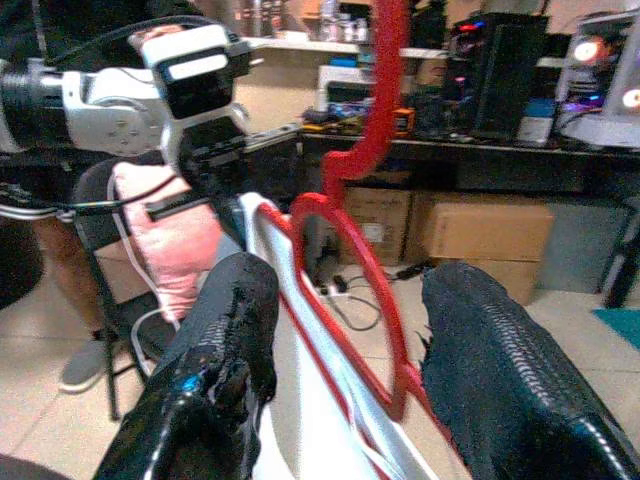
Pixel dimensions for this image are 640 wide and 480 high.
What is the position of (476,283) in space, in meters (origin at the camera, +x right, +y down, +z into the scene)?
(0.032, 0.010, 0.084)

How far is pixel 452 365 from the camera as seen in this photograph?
7.9 cm

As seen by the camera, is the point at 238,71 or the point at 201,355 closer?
the point at 201,355

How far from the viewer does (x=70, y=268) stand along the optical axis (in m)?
1.098

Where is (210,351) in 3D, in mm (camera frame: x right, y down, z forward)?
(-17, 18, 62)

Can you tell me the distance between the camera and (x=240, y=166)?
28.0cm

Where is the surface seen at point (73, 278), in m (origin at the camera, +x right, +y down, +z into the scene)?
(-0.692, 0.115, 1.117)

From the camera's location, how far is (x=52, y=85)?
0.299m

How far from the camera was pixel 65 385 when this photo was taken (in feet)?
3.681

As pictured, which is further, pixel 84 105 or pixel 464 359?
pixel 84 105

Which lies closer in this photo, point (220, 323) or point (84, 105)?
point (220, 323)

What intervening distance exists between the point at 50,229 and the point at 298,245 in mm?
1076

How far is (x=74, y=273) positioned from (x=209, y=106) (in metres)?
1.061

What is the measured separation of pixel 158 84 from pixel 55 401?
120.7cm

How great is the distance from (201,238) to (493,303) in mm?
914

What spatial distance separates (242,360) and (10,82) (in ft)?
1.099

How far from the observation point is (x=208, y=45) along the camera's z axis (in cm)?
23.9

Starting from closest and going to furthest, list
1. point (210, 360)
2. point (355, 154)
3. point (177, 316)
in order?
point (210, 360) → point (355, 154) → point (177, 316)

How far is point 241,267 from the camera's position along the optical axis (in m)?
0.088

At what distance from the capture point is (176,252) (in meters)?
0.900

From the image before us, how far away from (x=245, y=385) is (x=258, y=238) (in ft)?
0.596

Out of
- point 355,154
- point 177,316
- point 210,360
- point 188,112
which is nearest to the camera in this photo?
point 210,360

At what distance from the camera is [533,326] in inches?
2.74
